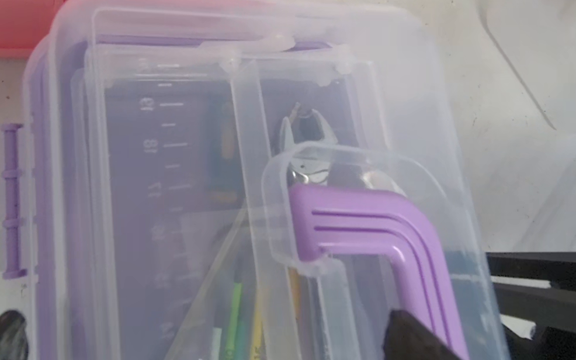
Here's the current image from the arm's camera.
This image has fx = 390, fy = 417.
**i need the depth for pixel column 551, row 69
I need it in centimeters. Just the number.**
40.9

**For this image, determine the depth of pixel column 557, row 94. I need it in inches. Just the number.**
16.5

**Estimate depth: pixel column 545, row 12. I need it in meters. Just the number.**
0.383

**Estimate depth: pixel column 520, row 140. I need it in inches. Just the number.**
16.4

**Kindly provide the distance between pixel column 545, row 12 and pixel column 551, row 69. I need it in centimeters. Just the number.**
5.2

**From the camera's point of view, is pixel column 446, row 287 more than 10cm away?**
Yep.

